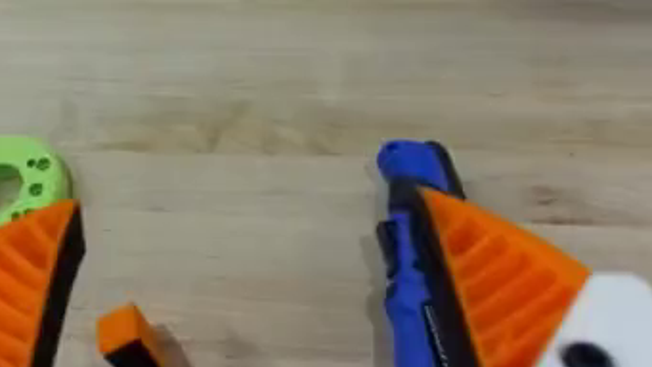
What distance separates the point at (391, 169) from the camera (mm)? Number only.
437
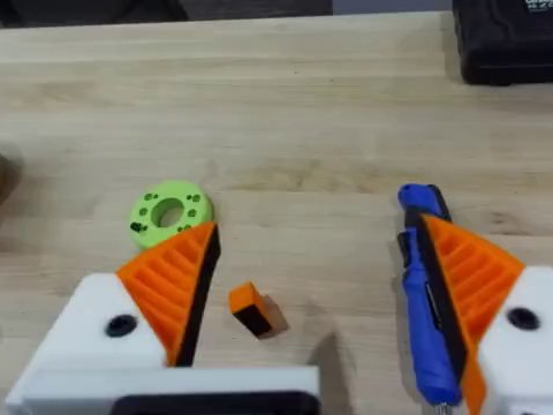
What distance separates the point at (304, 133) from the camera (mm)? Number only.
524
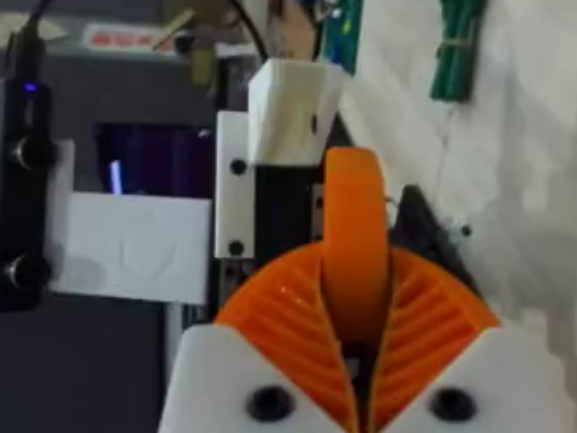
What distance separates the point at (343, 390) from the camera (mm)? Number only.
153
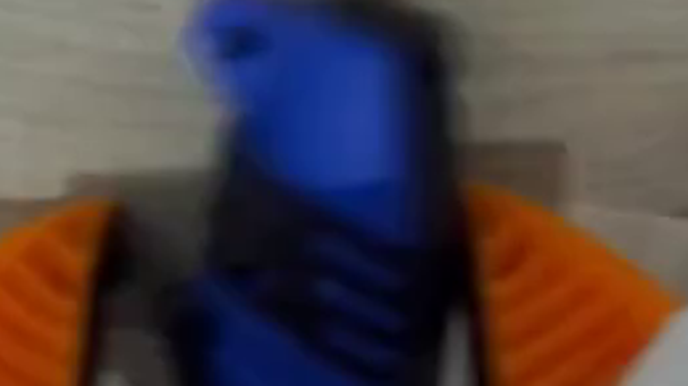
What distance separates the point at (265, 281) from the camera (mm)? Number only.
174
